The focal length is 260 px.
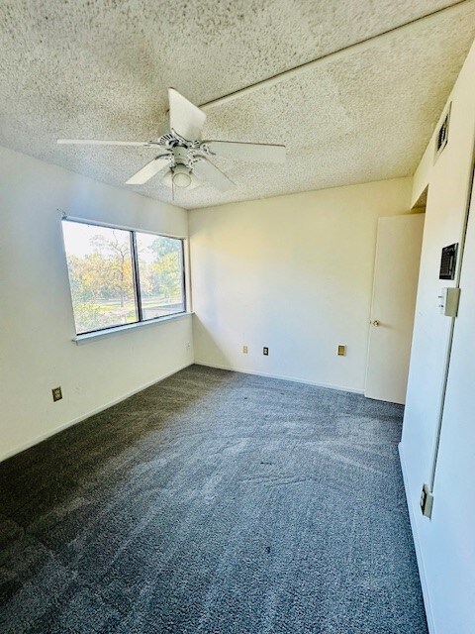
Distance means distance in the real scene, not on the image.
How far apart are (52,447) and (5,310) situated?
1.18 metres

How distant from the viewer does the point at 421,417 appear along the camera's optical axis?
4.89 ft

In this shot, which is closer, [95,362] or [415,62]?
[415,62]

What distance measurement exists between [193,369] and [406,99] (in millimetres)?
3557

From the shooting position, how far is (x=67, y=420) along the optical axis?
248 cm

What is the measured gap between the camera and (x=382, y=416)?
2.59 metres

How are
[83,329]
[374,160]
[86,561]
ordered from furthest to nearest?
[83,329] > [374,160] > [86,561]

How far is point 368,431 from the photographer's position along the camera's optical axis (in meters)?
2.35

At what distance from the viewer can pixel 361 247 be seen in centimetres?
287

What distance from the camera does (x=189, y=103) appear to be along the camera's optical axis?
3.59 feet

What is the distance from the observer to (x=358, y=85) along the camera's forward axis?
132cm

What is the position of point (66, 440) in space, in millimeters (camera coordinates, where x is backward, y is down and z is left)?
(-2273, 1080, 1496)

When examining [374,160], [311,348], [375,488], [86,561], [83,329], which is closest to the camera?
[86,561]

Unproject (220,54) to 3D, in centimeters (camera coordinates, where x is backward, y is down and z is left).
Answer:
(-113, -114, 8)

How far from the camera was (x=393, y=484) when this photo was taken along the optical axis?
1.75 m

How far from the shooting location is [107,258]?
9.20 feet

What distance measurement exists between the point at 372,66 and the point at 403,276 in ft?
6.33

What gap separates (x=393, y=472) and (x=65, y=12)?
9.72 feet

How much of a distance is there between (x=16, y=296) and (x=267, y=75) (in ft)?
7.57

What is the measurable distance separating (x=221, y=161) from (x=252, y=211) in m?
1.28

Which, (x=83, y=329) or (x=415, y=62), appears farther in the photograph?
(x=83, y=329)

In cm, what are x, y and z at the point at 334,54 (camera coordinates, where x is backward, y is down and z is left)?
(-114, -115, -43)

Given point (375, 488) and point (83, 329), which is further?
point (83, 329)
